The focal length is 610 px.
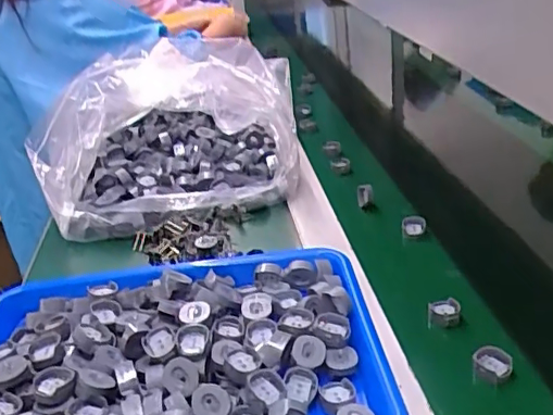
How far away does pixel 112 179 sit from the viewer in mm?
704

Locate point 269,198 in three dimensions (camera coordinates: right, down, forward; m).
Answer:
(-0.008, -0.011, 0.718)

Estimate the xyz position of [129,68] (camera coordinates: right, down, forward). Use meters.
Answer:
(-0.201, -0.189, 0.832)

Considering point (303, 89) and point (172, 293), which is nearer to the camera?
point (172, 293)

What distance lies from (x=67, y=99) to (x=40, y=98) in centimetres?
29.4

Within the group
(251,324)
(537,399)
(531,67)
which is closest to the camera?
(537,399)

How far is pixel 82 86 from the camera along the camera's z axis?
793mm

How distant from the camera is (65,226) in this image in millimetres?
685

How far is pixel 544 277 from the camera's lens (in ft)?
5.04

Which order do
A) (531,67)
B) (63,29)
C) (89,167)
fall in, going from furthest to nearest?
(63,29) > (89,167) > (531,67)

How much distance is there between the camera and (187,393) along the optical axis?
43.3 centimetres

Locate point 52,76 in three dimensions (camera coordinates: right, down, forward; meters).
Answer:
(-0.388, -0.227, 1.057)

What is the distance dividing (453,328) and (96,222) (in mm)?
397

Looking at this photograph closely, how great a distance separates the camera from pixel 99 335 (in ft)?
1.59

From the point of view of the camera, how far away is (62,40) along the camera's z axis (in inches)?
41.30

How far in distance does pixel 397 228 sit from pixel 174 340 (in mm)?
310

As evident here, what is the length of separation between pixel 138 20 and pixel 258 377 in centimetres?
85.6

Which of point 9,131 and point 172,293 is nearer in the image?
point 172,293

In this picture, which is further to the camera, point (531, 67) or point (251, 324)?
point (531, 67)

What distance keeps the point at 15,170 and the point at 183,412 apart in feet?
3.03

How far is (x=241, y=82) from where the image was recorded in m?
0.82

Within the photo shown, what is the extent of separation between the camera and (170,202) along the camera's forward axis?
0.67 metres

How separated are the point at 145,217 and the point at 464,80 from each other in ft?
2.24
